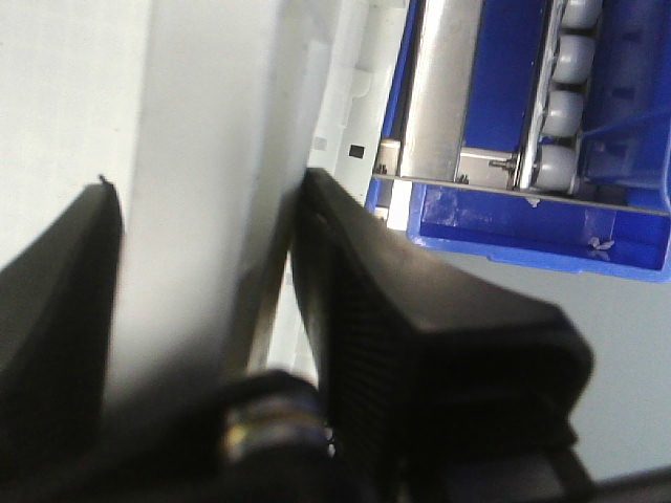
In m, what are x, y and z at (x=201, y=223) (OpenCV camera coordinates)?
(-0.022, -0.002, 0.086)

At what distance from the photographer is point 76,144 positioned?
0.311 meters

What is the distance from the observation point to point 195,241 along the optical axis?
0.086 meters

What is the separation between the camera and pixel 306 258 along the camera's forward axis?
11.2 centimetres

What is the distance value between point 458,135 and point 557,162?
7.6cm

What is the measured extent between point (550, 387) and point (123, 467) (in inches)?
1.90

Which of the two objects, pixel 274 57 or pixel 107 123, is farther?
pixel 107 123

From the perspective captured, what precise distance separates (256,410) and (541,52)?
0.342 metres

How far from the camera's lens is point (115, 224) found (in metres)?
0.109

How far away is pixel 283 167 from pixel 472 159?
0.279 m

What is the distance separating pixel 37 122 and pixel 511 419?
326 millimetres

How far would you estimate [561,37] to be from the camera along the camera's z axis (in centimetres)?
33.4

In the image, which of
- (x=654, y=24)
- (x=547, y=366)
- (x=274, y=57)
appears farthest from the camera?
(x=654, y=24)

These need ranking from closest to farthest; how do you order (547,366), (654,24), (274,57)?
(547,366) → (274,57) → (654,24)

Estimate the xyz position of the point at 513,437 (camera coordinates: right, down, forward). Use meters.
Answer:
(0.021, 0.024, 0.061)

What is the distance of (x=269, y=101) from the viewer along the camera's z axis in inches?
3.39

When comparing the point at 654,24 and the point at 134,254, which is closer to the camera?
the point at 134,254

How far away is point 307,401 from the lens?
2.49 inches

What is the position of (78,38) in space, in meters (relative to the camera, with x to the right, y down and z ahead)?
(-0.147, -0.113, 0.300)

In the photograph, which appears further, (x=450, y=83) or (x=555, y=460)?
(x=450, y=83)

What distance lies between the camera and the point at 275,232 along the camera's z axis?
10.5 centimetres

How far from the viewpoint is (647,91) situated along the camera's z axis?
0.287 m
